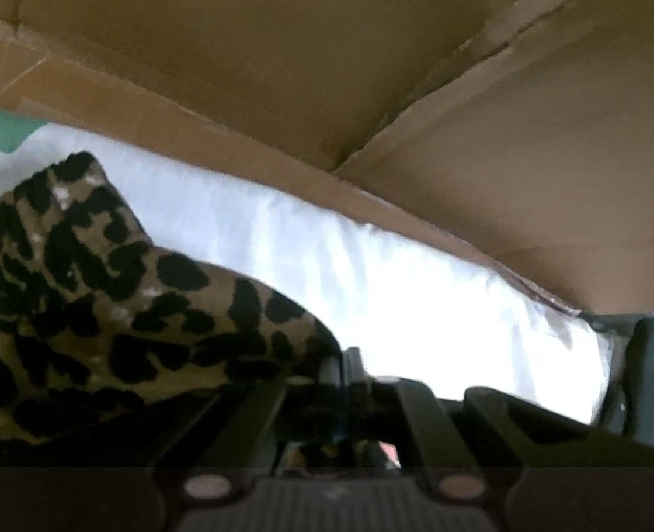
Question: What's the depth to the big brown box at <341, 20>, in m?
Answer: Around 0.142 metres.

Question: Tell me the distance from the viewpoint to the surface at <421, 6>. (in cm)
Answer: About 12.9 centimetres from the camera.

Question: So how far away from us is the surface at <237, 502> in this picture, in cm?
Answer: Its depth is about 5.7 centimetres.

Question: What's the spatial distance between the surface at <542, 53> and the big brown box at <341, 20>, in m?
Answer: They're about 0.073 metres apart.

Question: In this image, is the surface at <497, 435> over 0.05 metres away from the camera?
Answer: Yes.

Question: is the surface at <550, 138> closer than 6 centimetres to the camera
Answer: No.

